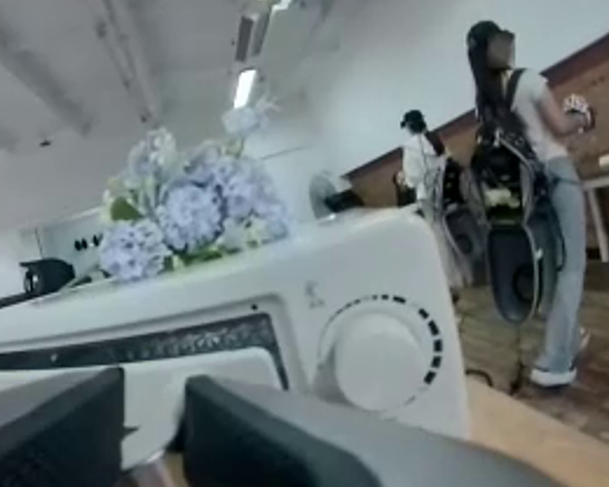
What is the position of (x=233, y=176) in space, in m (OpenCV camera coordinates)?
(-0.045, -0.043, 0.225)

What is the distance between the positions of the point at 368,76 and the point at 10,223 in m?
5.99

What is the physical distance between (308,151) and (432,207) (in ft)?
10.19

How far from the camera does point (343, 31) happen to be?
14.953 ft

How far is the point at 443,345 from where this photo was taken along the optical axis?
0.16 m

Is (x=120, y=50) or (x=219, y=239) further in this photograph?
(x=120, y=50)

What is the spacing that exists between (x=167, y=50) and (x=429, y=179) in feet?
11.25

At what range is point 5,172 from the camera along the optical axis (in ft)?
14.47

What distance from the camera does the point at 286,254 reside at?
0.17 meters

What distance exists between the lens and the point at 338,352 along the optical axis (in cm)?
15.5

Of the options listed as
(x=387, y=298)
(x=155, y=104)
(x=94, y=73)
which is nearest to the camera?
(x=387, y=298)

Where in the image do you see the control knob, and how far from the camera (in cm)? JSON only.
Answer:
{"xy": [373, 354], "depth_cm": 15.0}

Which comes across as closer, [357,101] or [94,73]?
[94,73]

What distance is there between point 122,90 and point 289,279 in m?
5.59

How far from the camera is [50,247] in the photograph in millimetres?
4686

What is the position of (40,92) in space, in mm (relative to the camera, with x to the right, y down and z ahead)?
(-3242, -1956, 3349)

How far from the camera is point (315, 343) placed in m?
0.16

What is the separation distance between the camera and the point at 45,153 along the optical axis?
15.530 feet
